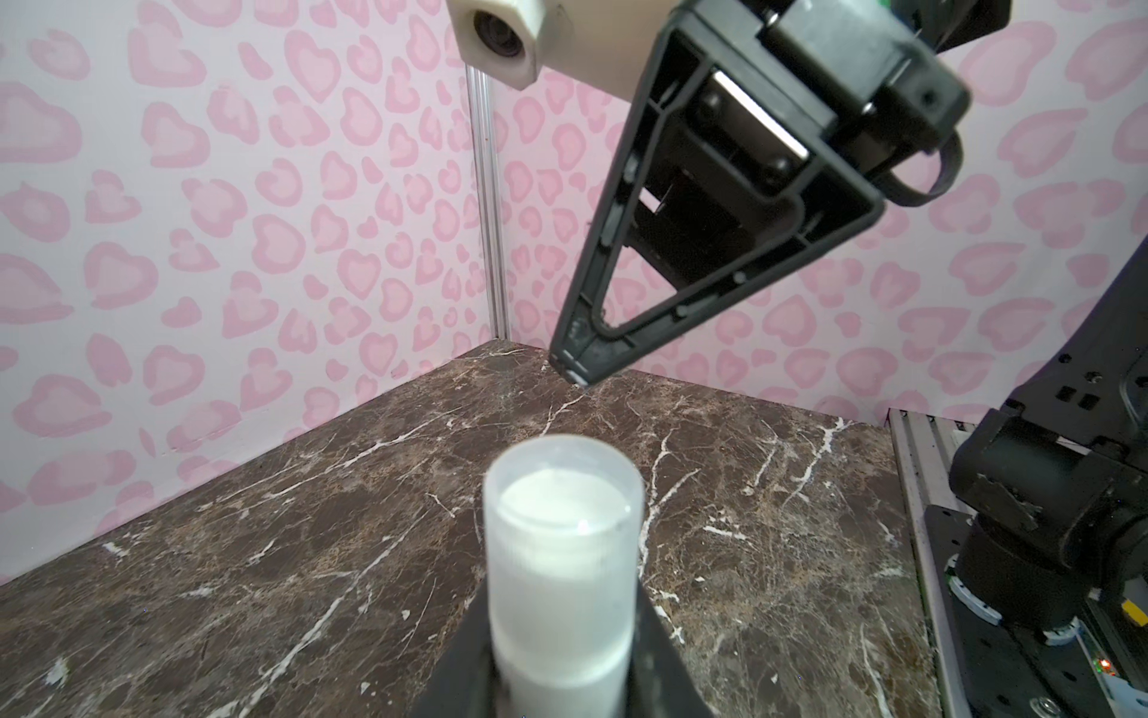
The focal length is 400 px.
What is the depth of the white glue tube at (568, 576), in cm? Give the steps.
Real span ~ 2.3 cm
Edges: (488, 576), (636, 576)
Span in the image = 636 - 488 = 148 px
Depth = focal length * real span / span in the image = 400 * 2.3 / 148 = 6.2 cm
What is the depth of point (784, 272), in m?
0.099
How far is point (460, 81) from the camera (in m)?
0.754
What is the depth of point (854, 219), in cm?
9.4
